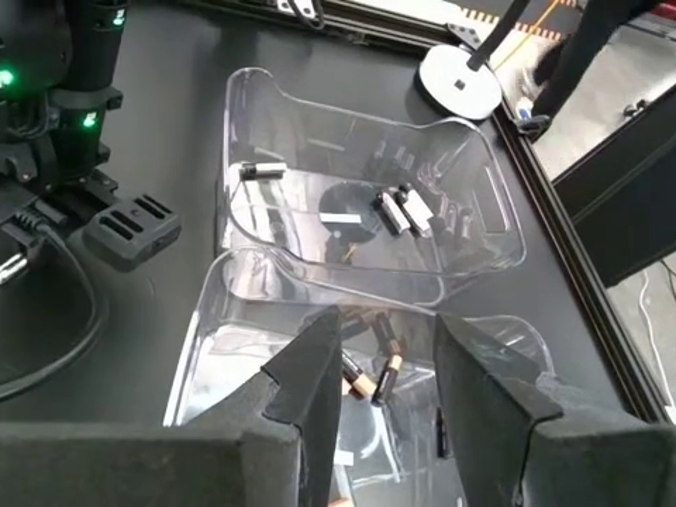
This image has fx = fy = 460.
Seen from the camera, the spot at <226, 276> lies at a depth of 0.309m.
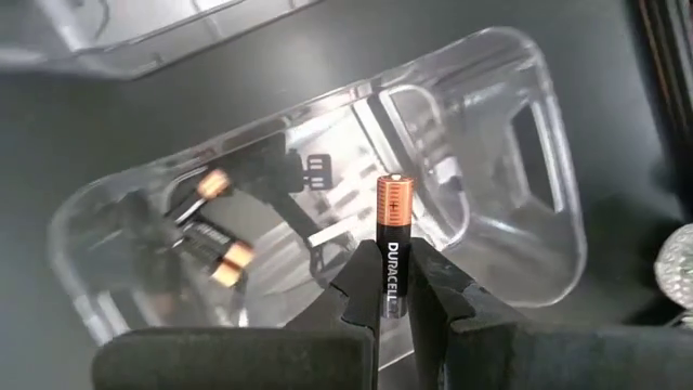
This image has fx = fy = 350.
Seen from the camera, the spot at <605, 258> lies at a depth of 0.377m.
